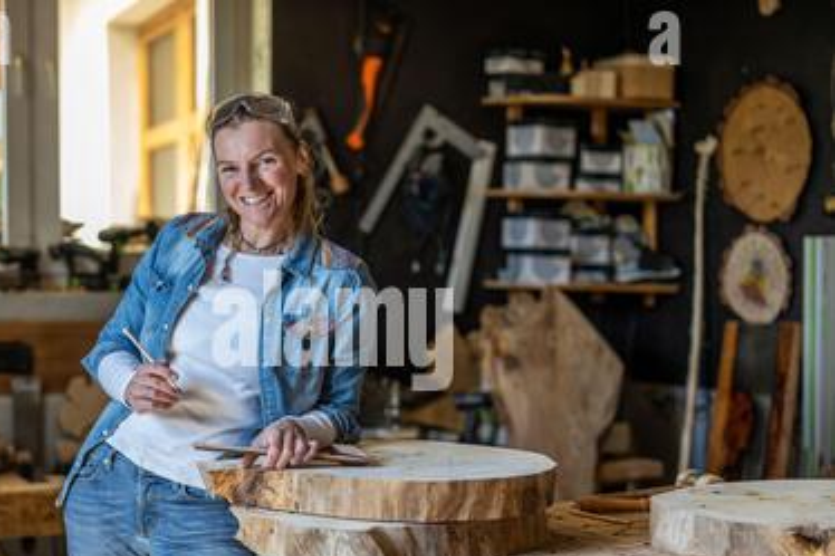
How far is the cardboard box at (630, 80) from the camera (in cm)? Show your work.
Opposite edges: (594, 65), (674, 68)
Real size ~ 28.7 cm
Size in the image = sqrt((674 - 594)**2 + (68 - 65)**2) = 80 px
Focal length ~ 1380 px
Distance from the camera = focal length * real size / size in the image = 1380 * 28.7 / 80 = 495.1 cm
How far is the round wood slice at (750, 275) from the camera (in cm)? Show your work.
Opposite edges: (753, 227), (753, 325)
Real size ~ 33.5 cm
Size in the image = 325 - 227 = 98 px
Distance from the camera = focal length * real size / size in the image = 1380 * 33.5 / 98 = 471.7 cm
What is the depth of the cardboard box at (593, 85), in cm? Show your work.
Opposite edges: (569, 82), (617, 85)
Real size ~ 17.0 cm
Size in the image = sqrt((617 - 569)**2 + (85 - 82)**2) = 48 px
Distance from the camera = focal length * real size / size in the image = 1380 * 17.0 / 48 = 488.8 cm
